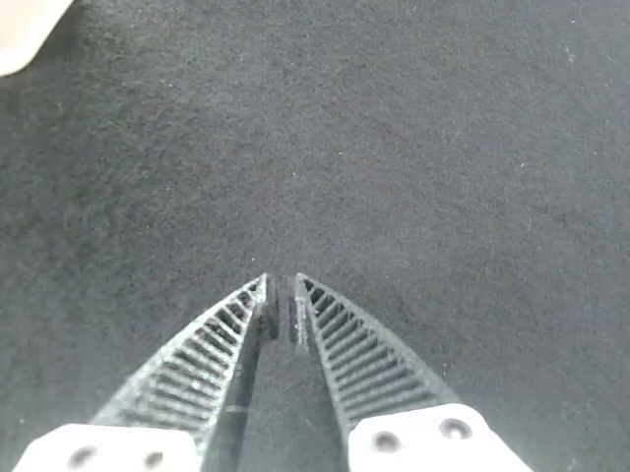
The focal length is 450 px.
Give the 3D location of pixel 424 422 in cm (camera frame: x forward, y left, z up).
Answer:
(7.7, -2.0, -3.3)

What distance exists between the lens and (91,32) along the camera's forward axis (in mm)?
189

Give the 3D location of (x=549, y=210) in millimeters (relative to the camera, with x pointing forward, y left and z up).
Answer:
(218, -117, 9)

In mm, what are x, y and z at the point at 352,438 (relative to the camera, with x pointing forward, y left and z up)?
(74, -7, -34)

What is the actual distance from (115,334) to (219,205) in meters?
0.061

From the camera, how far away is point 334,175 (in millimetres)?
196

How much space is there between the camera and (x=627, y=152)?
242 mm

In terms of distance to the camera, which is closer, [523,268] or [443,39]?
[523,268]

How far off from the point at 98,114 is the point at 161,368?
0.127 meters

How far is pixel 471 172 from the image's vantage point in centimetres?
21.4

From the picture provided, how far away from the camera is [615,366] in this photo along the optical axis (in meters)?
0.202

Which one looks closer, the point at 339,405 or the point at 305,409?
the point at 339,405

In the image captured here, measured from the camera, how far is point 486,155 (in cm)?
21.9

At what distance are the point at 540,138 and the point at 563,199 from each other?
0.110 ft

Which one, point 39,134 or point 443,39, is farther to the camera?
point 443,39

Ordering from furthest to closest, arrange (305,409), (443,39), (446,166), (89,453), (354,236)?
(443,39), (446,166), (354,236), (305,409), (89,453)

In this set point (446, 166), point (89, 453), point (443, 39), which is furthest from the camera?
point (443, 39)

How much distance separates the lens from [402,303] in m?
0.186

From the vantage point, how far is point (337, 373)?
0.303 ft

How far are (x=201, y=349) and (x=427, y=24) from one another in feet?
0.689

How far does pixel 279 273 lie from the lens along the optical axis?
7.00 inches

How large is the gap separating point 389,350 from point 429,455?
0.027 metres

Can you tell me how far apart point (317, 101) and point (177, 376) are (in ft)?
0.488
